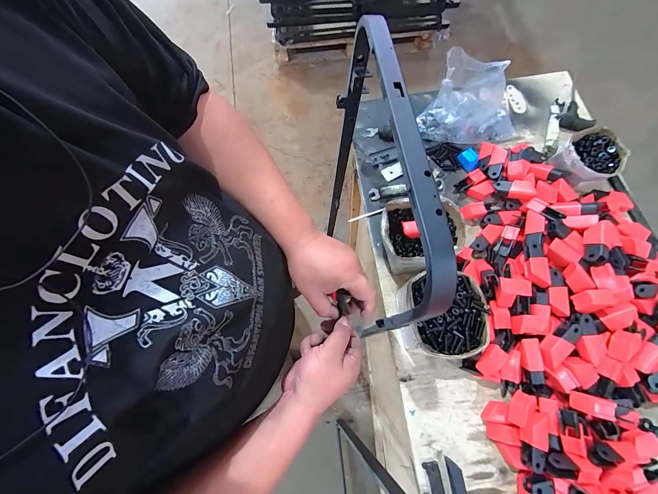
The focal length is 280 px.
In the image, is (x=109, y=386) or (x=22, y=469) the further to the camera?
(x=109, y=386)

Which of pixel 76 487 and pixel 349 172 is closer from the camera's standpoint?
pixel 76 487

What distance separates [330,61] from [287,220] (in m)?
1.97

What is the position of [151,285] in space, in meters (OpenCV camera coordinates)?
(-0.142, 0.031, 0.228)

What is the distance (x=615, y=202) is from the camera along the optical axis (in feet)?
2.08

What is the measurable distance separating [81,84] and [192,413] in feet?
0.83

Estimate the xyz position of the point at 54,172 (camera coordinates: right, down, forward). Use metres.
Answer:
(-0.153, -0.041, 0.158)

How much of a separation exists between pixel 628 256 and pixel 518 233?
0.659 feet

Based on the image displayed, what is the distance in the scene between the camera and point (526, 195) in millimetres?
635

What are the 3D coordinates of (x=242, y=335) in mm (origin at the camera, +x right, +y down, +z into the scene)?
(-85, 87, 278)

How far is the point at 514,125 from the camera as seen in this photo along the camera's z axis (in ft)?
2.48

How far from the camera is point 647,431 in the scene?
0.50m

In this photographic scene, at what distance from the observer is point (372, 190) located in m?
0.69

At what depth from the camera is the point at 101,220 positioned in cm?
18.6

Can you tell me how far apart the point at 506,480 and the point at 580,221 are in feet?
1.68

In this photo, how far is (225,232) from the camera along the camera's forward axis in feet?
0.98

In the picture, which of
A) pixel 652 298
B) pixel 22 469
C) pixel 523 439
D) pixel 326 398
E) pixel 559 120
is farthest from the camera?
pixel 559 120

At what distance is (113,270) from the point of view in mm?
199

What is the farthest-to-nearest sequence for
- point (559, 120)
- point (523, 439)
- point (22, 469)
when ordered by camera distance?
point (559, 120) → point (523, 439) → point (22, 469)

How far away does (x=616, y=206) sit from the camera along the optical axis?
2.065ft

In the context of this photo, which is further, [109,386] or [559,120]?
[559,120]

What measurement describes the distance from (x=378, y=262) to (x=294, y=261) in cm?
31.0

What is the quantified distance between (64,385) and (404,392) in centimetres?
53.9
